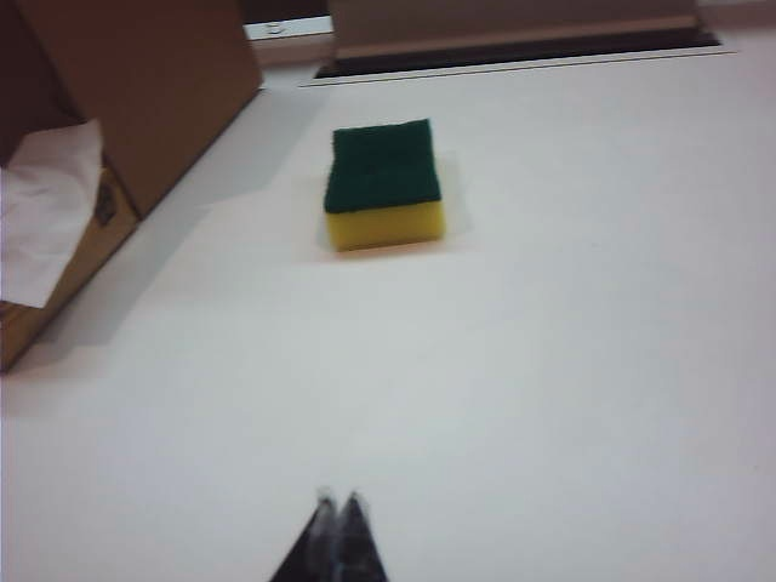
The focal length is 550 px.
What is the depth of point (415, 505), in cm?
20.8
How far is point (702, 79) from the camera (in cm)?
43.7
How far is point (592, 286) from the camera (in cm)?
28.1
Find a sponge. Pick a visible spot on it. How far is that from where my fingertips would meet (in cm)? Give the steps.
Where the fingertips would meet: at (343, 503), depth ~ 9.6 cm
Sponge: at (383, 199), depth ~ 31.8 cm
Forward = object depth - fingertip depth = 31.8 - 9.6 = 22.2 cm
Right of the fingertips ~ 0.2 cm
Down from the fingertips ~ -8.9 cm
Total distance = sqrt(forward**2 + right**2 + down**2) = sqrt(22.2**2 + 0.2**2 + (-8.9)**2) = 23.9 cm
